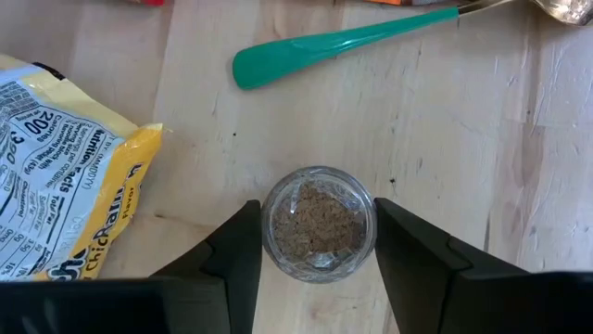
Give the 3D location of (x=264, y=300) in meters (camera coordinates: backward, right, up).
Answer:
(-0.148, -0.015, -0.066)

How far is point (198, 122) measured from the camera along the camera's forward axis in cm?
15.2

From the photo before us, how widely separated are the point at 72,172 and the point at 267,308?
10.3 centimetres

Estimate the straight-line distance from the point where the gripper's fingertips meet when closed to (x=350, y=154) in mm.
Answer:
51

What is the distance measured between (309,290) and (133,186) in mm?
95

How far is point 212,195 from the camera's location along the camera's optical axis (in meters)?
0.150

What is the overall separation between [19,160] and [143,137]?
0.043m

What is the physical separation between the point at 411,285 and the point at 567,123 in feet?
0.456

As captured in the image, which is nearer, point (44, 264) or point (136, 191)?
point (44, 264)

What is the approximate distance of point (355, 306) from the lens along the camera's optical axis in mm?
148

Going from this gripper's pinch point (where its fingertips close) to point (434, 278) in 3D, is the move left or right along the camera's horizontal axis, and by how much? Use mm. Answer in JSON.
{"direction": "right", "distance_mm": 22}

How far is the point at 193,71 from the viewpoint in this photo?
6.02 inches

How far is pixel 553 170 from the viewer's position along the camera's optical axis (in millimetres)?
151

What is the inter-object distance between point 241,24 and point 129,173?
0.091 m

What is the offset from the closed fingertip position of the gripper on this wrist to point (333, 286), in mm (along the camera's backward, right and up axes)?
(-39, 8, -41)

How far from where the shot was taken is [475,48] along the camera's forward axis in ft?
0.504

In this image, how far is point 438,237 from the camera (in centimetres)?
7.8

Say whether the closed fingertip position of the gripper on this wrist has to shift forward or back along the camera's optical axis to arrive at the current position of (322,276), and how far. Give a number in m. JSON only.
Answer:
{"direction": "back", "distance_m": 0.017}

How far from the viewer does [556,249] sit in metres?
0.149

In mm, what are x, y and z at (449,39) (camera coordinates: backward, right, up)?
(-154, 80, 65)

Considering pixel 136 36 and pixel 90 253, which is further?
pixel 136 36

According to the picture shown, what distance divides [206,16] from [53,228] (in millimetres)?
118

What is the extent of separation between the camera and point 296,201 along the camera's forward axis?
0.093 meters

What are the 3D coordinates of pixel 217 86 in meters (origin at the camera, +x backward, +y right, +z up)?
(-0.153, -0.039, 0.040)
